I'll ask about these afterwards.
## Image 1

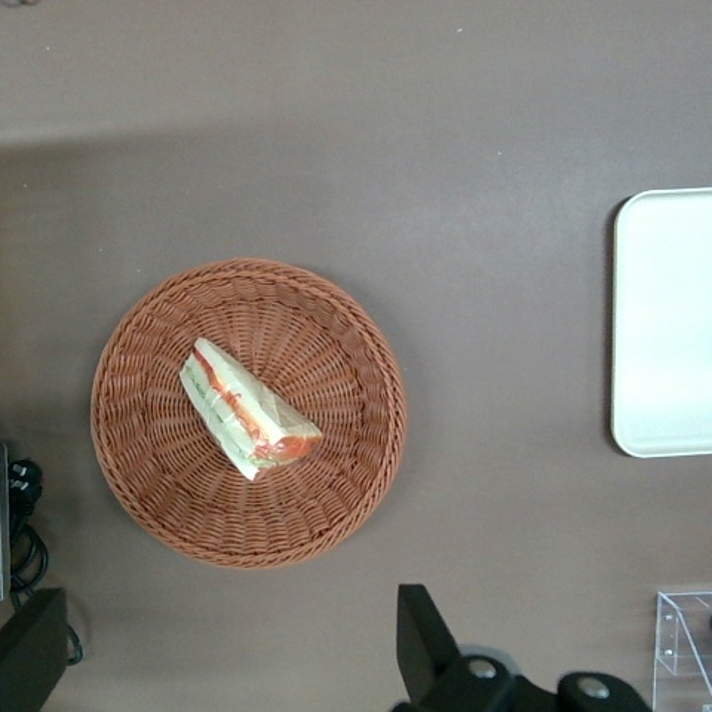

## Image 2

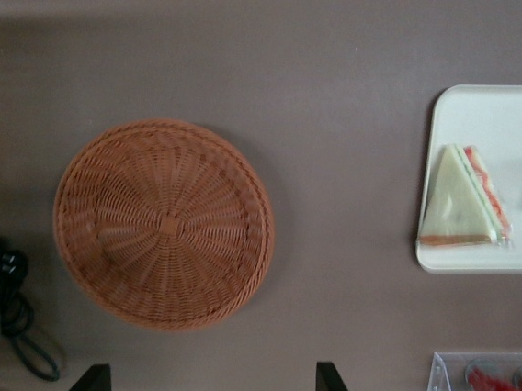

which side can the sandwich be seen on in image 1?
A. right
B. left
B
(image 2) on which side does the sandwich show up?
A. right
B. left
A
